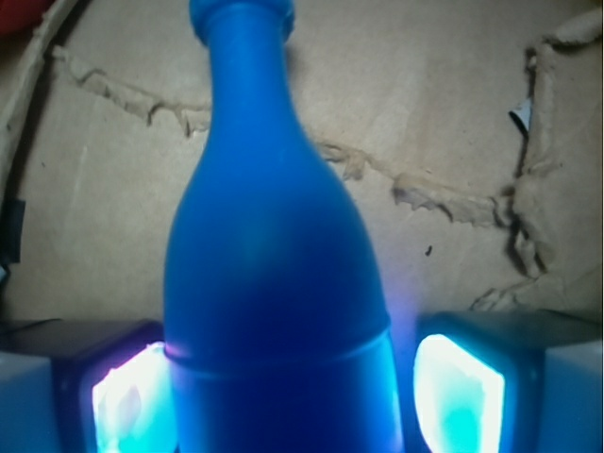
the spot at (348, 18) camera distance (centimeters):
6.2
the spot at (335, 42) camera range (centimeters):
6.2
measured depth of the spot at (403, 303) (centimeters):
6.3
distance from camera to the spot at (122, 272) (centimeters):
6.3
the spot at (451, 176) depth estimate (centimeters):
6.2
the spot at (124, 113) distance from lens (centimeters):
6.3
camera range to the spot at (131, 216) (centimeters):
6.3
straight-line distance the spot at (131, 216) to the spot at (335, 42) (centimeters):
5.5
